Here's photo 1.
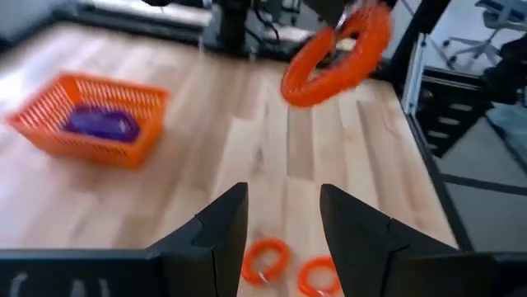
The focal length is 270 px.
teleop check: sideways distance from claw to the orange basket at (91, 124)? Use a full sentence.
The horizontal offset in the image from the tool tip to the orange basket at (91, 124) is 22.7 cm to the left.
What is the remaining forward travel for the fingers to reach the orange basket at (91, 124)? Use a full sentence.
Measured along the approach axis, the fingertips are short of the orange basket at (91, 124) by 22.3 cm.
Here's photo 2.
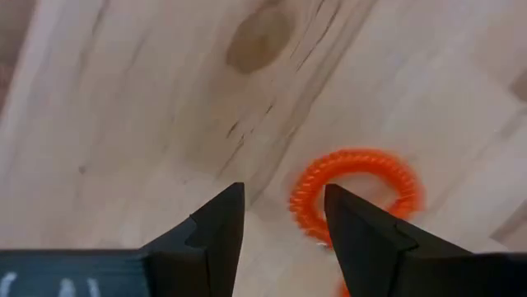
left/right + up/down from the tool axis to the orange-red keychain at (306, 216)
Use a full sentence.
The in-plane displacement between the gripper axis and the orange-red keychain at (306, 216) amounts to 0.8 cm to the right and 1.3 cm down.
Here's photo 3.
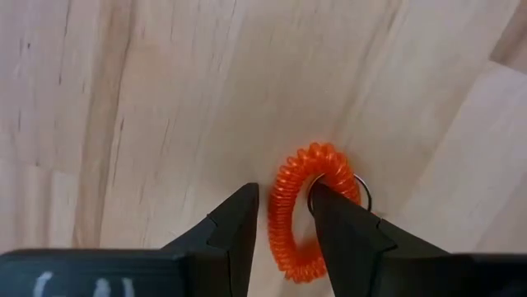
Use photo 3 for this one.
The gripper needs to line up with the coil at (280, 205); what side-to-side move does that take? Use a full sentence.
For the fingers to line up with the coil at (280, 205), the hand should shift 0.4 cm to the left.
